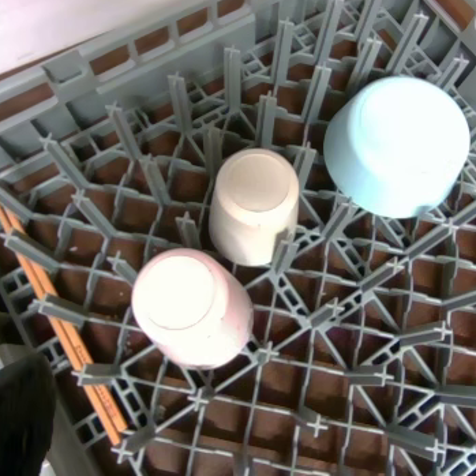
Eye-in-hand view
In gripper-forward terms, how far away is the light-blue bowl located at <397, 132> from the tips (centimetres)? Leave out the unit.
26.5

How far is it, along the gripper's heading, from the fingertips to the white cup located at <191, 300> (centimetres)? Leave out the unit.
14.0

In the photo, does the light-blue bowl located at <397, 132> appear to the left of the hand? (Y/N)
N

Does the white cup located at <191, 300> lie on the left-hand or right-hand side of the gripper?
left

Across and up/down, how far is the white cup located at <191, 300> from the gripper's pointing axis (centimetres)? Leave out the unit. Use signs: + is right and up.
-4.3, -7.1

